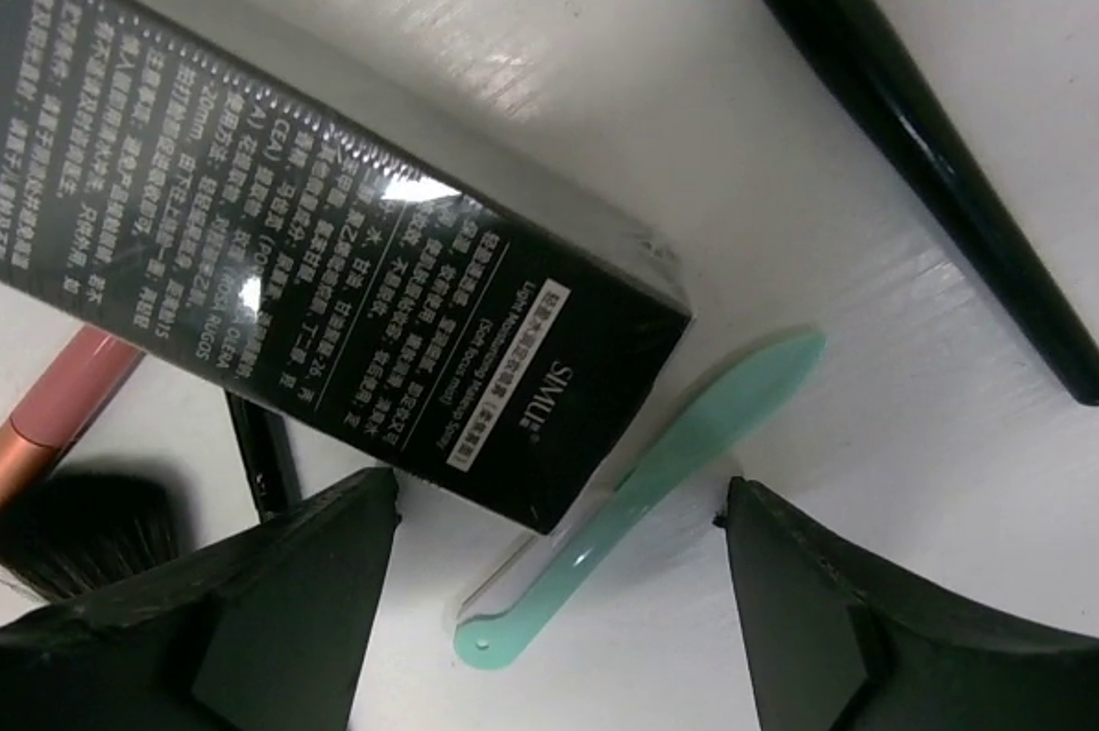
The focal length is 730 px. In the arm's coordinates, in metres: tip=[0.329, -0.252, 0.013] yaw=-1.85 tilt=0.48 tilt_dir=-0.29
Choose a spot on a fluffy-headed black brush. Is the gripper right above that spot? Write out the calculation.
Fluffy-headed black brush: at (78, 532)
Going straight down, the gripper lands at: (556, 489)
Error right in the image ≈ -0.096 m
Error up in the image ≈ -0.006 m
Image right, in the arm's axes = (cos(yaw), sin(yaw)) = (cos(-1.85), sin(-1.85)) = (-0.276, -0.961)
Image up, in the arm's axes = (-sin(yaw), cos(yaw)) = (0.961, -0.276)
Move = error right · image right + error up · image up = -0.096 · (-0.276, -0.961) + (-0.006) · (0.961, -0.276) = (0.021, 0.094) m
New position = tip + move = (0.329, -0.252) + (0.021, 0.094) = (0.350, -0.158) m
Length of the move = √(0.021² + 0.094²) = 0.096 m
Lined up (within 0.02 m)? 0.096 ≥ 0.02, so no
